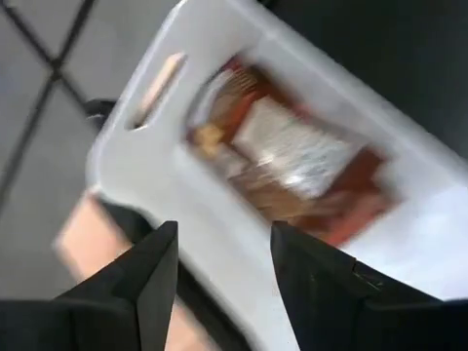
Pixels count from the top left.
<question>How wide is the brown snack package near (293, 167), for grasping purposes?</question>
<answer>0.076 meters.</answer>
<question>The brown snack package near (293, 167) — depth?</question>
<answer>0.209 meters.</answer>
